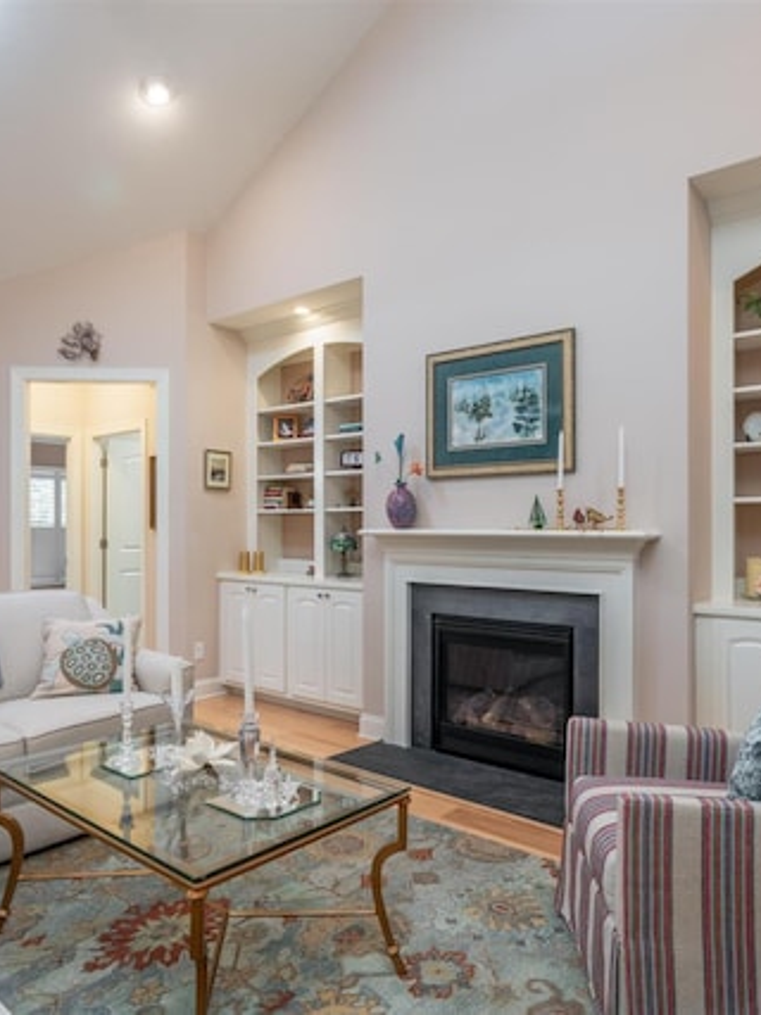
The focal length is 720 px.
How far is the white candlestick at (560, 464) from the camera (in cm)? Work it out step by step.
Edge pixels: (561, 430), (560, 491)
Actual span ≈ 28.2 cm
Span in the image = √((561 − 560)² + (491 − 430)²) = 61 px
Distance = focal length × actual span / span in the image = 720 × 28.2 / 61 = 332.9 cm
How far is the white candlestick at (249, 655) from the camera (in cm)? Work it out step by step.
Edge pixels: (248, 591), (250, 721)
Actual span ≈ 33.6 cm
Span in the image = √((250 − 248)² + (721 − 591)²) = 130 px
Distance = focal length × actual span / span in the image = 720 × 33.6 / 130 = 186.1 cm
